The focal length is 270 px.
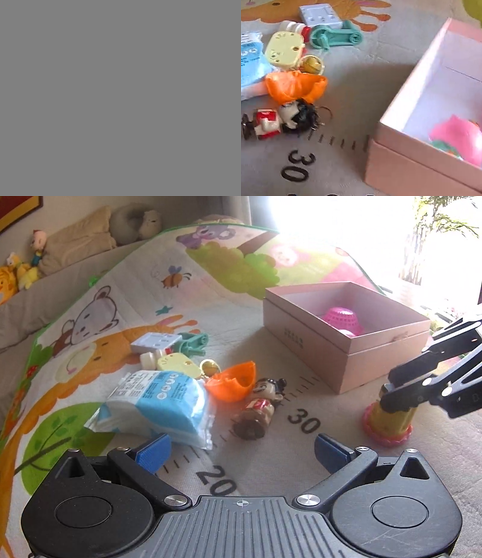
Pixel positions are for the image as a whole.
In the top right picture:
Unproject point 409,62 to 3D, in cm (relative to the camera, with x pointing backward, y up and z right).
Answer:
(-34.6, 4.6, 6.2)

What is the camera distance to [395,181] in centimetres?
18.8

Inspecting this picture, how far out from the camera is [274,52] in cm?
29.8

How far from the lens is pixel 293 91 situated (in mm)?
260

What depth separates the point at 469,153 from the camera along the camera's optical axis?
19.8cm

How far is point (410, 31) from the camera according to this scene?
0.411 m

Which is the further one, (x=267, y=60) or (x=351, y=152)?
(x=267, y=60)

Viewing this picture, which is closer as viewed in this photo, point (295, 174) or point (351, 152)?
point (295, 174)

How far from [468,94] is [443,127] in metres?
0.105

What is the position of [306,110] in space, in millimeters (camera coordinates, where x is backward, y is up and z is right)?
(-230, -10, -46)

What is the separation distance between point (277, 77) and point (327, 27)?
0.141 meters

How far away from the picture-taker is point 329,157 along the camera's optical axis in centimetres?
22.8

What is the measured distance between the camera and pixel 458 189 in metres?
0.160

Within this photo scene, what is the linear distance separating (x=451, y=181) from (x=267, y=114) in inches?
6.15

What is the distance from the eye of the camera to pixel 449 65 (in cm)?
33.5

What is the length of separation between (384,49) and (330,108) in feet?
0.438

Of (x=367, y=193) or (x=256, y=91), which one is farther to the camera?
(x=256, y=91)
